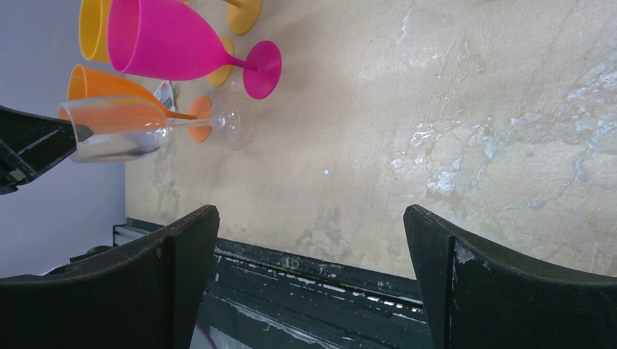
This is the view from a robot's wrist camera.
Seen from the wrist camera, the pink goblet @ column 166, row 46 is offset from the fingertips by 13.2 cm to the left.
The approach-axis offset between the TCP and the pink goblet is 18.9 cm.
